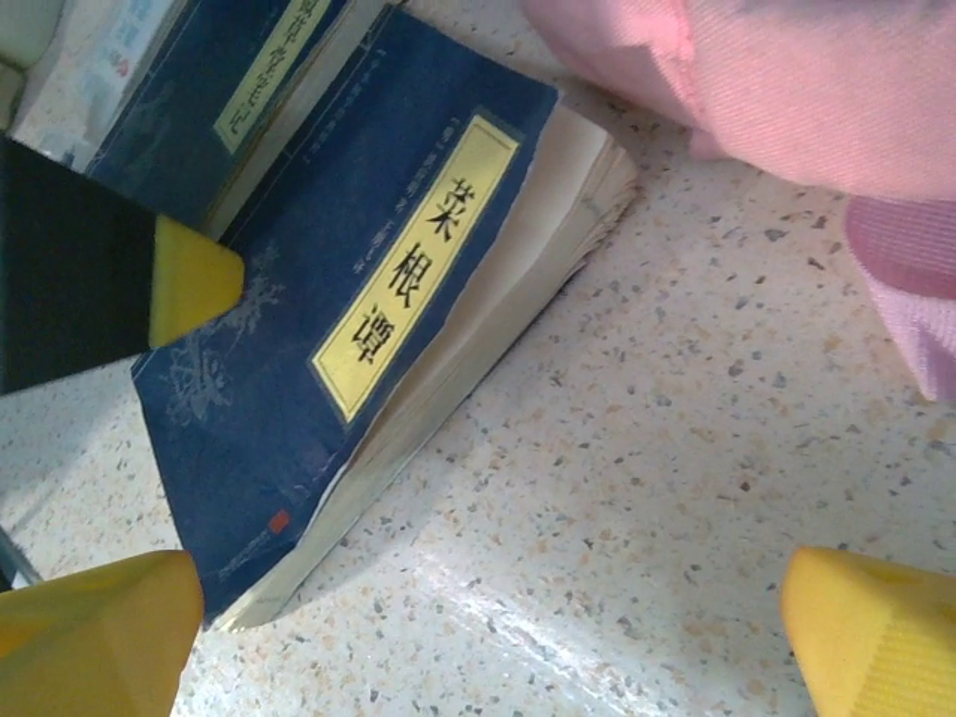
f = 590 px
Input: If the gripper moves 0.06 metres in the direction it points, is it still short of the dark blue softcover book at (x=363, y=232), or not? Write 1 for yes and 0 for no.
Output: 1
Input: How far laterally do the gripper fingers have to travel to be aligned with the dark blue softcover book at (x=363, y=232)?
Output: Left 4.0 centimetres.
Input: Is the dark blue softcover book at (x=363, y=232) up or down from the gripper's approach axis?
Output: Up.
